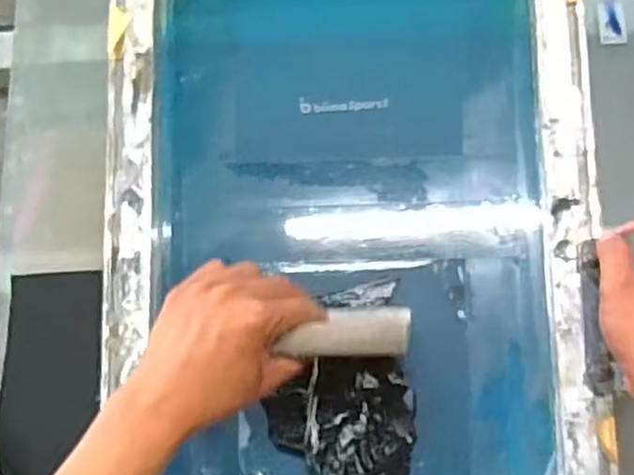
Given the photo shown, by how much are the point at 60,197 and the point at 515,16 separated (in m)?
0.428

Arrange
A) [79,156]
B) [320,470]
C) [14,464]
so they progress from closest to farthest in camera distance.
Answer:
[320,470] < [14,464] < [79,156]

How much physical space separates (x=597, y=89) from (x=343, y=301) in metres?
0.302

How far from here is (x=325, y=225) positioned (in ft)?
2.019

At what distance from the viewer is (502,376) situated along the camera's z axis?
572mm

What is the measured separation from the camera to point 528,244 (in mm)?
592

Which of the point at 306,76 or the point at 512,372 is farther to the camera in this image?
the point at 306,76

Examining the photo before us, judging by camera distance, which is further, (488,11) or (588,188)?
(488,11)

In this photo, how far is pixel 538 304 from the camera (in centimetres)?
58.3

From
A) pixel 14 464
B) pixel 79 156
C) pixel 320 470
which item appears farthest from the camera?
pixel 79 156

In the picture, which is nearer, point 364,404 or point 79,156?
point 364,404

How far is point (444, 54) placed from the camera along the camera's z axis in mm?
625

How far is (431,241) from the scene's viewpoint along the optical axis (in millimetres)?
601

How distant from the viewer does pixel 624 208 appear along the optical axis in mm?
643

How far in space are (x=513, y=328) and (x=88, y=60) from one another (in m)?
0.461

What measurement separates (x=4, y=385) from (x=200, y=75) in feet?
1.038

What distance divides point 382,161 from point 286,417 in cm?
22.7

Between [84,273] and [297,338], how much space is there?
0.288m

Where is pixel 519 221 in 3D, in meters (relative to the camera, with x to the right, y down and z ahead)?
(0.166, -0.013, 0.595)

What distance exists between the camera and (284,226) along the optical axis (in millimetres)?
619

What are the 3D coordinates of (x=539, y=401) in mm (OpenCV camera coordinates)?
(176, 130, 564)

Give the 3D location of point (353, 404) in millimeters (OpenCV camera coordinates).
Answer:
(30, 133, 573)

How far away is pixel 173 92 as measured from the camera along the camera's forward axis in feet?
2.151
